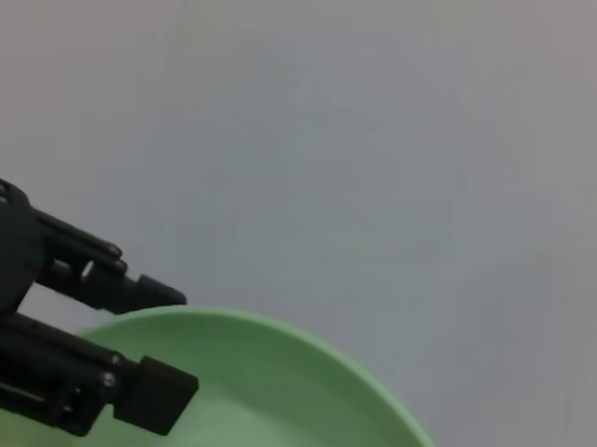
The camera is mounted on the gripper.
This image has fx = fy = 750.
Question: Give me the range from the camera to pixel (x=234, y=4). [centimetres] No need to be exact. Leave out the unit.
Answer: 54

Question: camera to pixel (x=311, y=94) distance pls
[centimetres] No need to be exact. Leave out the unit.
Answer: 50

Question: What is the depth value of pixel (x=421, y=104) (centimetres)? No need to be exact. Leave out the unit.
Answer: 46

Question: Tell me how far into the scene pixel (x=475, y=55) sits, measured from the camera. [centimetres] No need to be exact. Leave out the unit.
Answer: 45

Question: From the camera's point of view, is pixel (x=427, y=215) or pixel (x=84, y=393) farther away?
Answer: pixel (x=427, y=215)

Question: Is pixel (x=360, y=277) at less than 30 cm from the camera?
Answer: No.

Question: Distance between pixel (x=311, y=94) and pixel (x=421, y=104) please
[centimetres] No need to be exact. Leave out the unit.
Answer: 8

